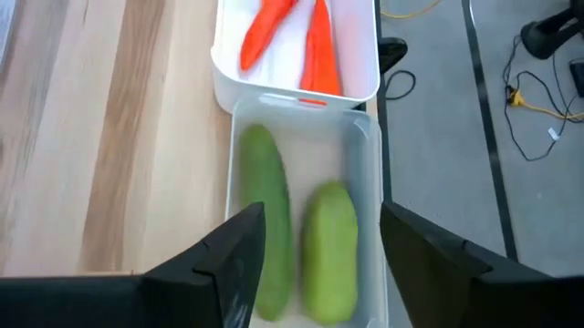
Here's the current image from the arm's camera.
How far are the tips of the gripper jaws from the white basket @ <356, 30>? Answer: around 0.249 meters
In the gripper's frame of reference, is the green avocado-like fruit @ <329, 229> up or down from the jaws' axis, and how much? Answer: 0.083 meters down
Give me the side offset to the green avocado-like fruit @ <329, 229>, measured from the fingertips. Answer: 0.017 meters right
